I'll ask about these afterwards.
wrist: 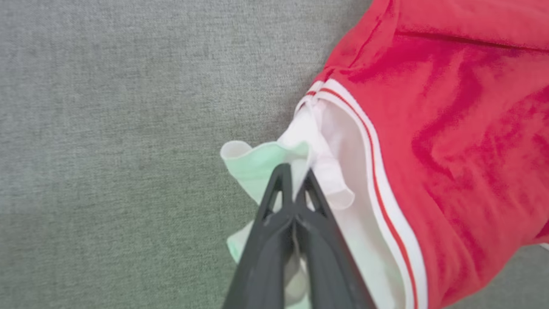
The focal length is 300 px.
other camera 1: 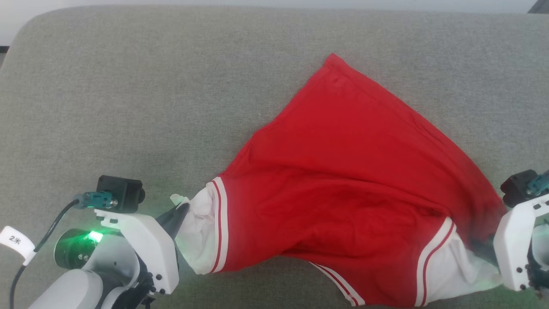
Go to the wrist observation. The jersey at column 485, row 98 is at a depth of 6 inches.
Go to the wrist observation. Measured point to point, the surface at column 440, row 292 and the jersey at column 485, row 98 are 4 inches apart.
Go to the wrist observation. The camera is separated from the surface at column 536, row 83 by 6 inches.
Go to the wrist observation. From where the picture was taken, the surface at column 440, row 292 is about 5 inches away.
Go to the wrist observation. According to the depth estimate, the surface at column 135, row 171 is 6 inches from the camera.
